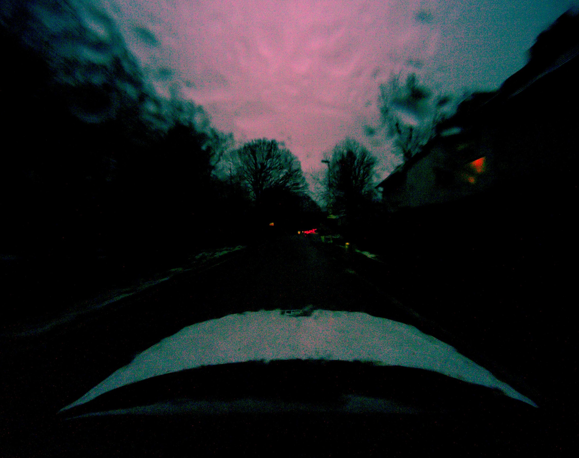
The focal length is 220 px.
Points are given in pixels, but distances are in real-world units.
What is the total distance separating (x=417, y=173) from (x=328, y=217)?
27.3 feet

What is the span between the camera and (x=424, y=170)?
13.4 m

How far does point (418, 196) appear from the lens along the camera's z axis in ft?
43.6

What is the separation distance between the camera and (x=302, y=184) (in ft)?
134

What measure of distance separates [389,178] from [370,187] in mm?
8971

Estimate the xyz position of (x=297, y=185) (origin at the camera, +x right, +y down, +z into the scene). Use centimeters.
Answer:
(67, -690, 3639)

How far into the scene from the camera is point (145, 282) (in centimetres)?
652

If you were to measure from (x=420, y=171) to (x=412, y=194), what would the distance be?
1568 mm

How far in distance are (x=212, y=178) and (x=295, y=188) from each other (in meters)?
21.6

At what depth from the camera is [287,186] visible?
37.1m

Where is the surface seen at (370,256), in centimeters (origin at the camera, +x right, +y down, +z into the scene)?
(371, 138, 1048)

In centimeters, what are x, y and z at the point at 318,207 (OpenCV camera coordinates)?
(232, -185, 2025)

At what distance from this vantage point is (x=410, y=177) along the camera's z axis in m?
13.4

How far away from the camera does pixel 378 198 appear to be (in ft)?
80.1

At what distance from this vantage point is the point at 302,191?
139ft

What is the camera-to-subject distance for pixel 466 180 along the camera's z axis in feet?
41.9

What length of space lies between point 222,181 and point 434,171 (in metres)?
17.7
